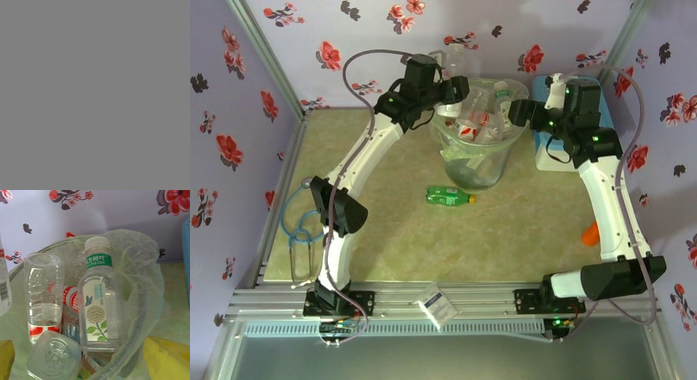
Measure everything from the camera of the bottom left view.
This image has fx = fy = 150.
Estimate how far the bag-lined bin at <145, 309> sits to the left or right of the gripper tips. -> Maybe 81 mm to the right.
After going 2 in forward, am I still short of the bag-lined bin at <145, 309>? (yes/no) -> Yes.
